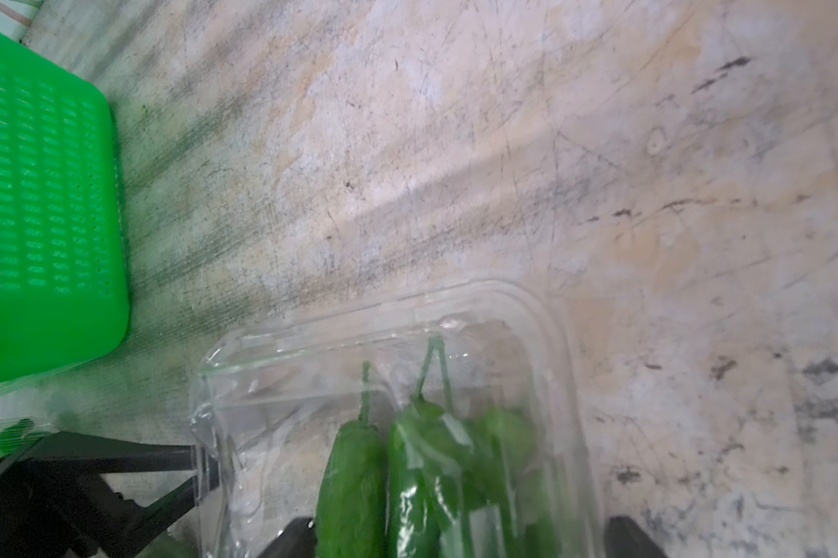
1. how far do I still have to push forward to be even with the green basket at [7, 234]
17.4 cm
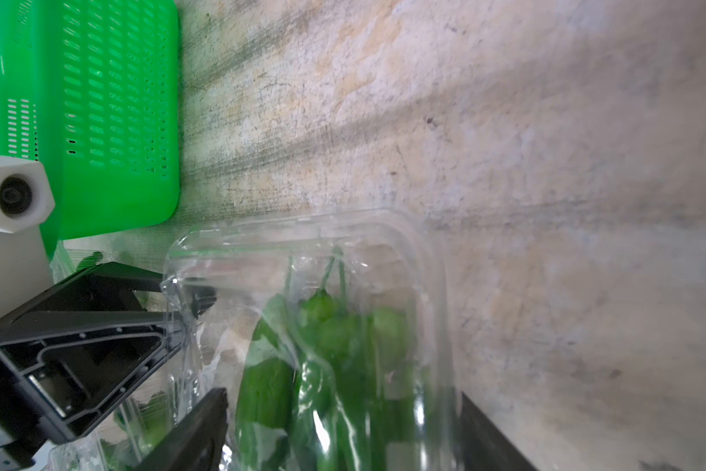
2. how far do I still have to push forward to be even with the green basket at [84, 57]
16.1 cm
